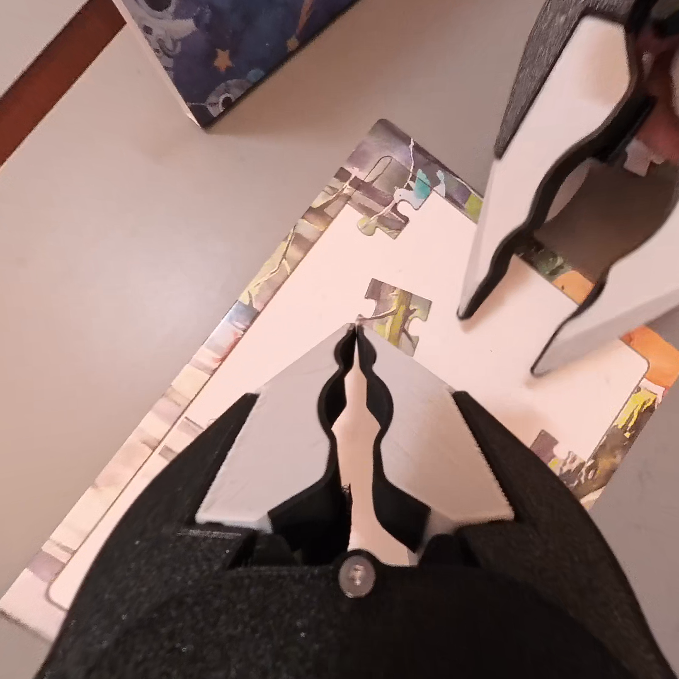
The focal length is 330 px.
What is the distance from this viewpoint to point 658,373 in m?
0.17

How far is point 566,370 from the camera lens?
0.17m

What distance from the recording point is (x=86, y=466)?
164 millimetres

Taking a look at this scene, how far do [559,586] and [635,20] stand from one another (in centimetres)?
14.7

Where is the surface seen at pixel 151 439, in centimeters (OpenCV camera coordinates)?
(-9.0, 5.0, 16.6)

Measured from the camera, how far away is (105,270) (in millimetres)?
173

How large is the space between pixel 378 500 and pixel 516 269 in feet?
0.51

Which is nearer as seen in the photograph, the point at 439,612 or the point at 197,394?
the point at 439,612

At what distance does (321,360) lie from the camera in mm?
110

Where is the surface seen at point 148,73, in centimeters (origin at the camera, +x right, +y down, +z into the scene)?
(-9.4, -13.0, 18.3)

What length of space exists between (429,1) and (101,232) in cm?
21.1

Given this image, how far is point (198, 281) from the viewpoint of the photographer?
17.4cm

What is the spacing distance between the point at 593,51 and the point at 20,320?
0.25 metres

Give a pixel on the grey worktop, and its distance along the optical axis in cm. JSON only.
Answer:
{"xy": [115, 242], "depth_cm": 17.5}

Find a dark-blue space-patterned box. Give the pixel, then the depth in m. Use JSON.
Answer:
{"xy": [231, 27], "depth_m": 0.157}

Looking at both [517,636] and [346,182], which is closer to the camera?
[517,636]

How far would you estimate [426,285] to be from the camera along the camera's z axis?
0.18m

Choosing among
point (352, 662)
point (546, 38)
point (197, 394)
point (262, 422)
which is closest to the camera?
point (352, 662)

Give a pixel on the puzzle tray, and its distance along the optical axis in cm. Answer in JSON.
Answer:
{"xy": [317, 280], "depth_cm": 17.5}

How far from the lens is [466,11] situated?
190mm
